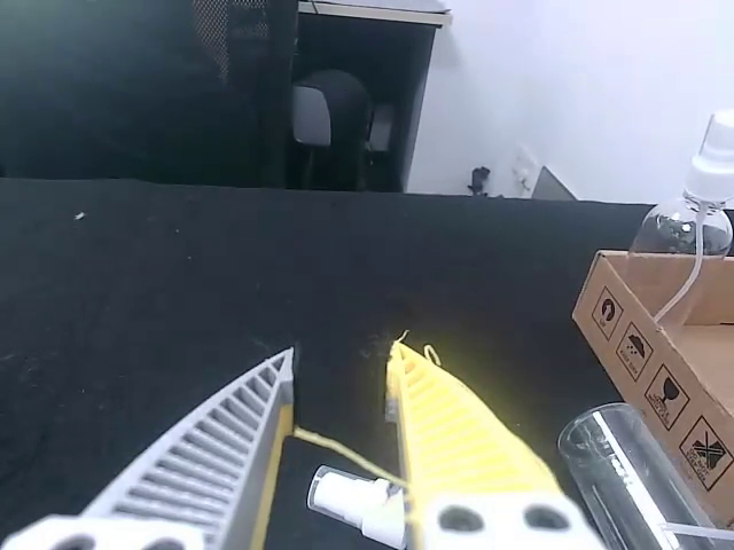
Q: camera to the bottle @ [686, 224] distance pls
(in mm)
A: about 312 millimeters
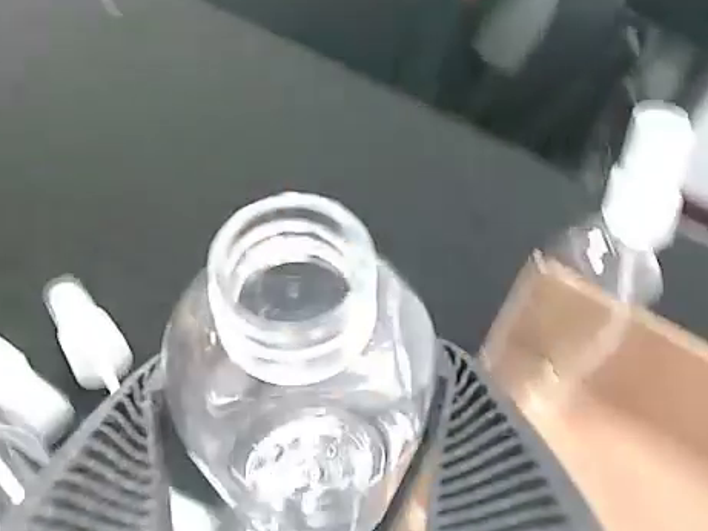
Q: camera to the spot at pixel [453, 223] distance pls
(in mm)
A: about 424 millimeters
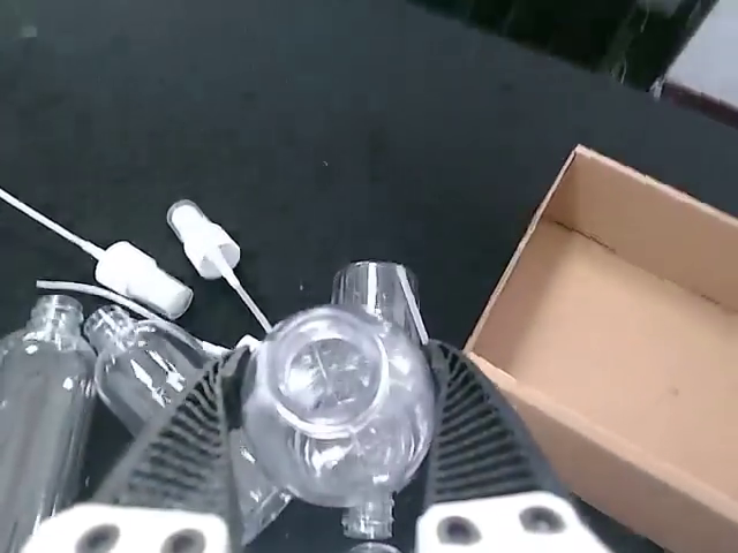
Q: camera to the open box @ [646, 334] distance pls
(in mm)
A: about 269 millimeters
